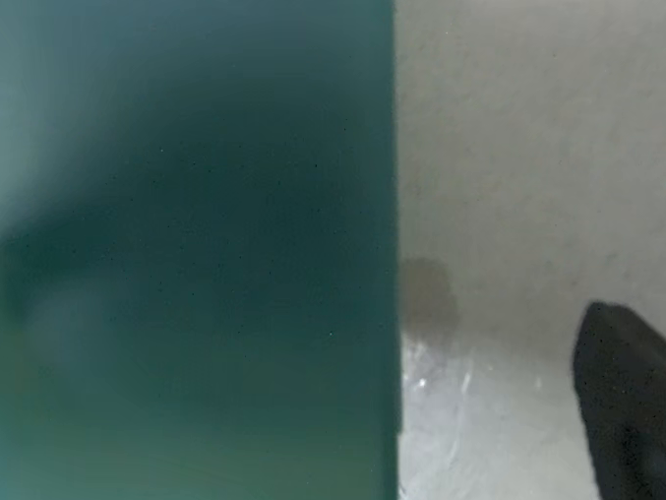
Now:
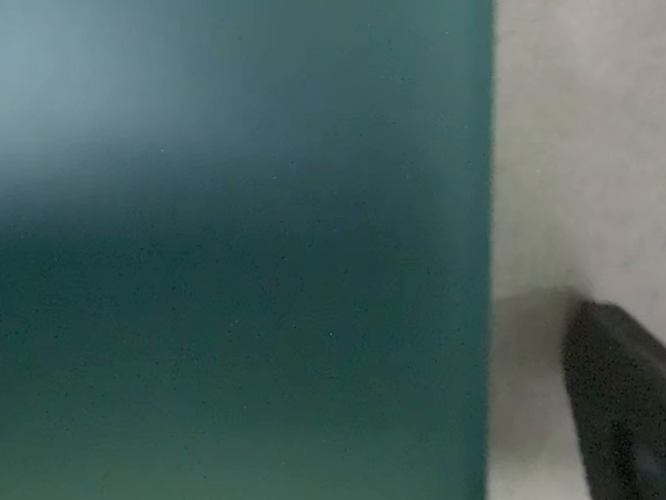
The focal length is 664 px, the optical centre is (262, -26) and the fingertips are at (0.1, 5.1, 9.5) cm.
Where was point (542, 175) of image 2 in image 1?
[498, 208]
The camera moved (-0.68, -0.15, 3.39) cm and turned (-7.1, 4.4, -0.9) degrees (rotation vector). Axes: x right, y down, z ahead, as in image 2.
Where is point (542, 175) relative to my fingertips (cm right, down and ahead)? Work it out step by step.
In image 1: (498, 208)
Lens distortion: small
Corrected for the turn = (498, 208) rotated by (7.1, -4.4, 0.9) degrees = (432, 118)
Parallax in x = 432 - 542 = -110 px
Pixels from centre = 432 - 262 = 170 px
Depth = (focal length * move right - pixels from centre * move ahead) / parallax = (664 * (-0.68) - 170 * 3.39) / (-110) = (-451.52 - 576.3) / (-110) = -1027.82 / (-110) = 9.3 cm
Right of the camera = (x - centre x) * depth / focal length = (542 - 262) * 9.3 / 664 = 3.9 cm
Down from the camera = (y - centre y) * depth / focal length = (175 - (-26)) * 9.3 / 664 = 2.8 cm
From the fingertips = (right, down, depth) - fingertips = (3.9, 2.8, 9.3) - (0.1, 5.1, 9.5) = (3.8, -2.3, -0.2) cm
Between the fingers? no
